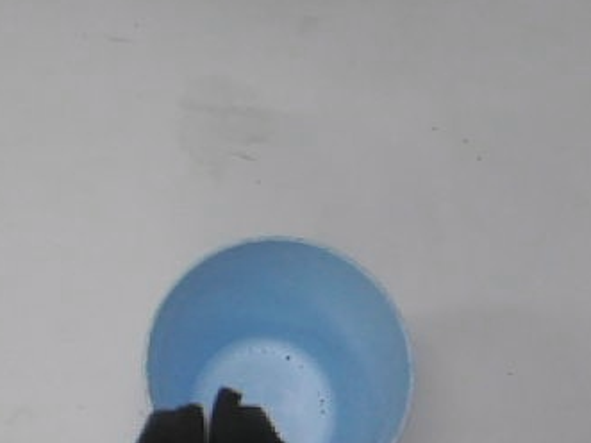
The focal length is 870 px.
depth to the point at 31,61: 0.365 metres
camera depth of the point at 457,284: 0.343 metres
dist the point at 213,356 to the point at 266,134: 0.096 metres
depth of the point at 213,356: 0.322 metres
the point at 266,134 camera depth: 0.361 metres
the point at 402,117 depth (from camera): 0.369 metres
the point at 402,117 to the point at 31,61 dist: 0.157 metres
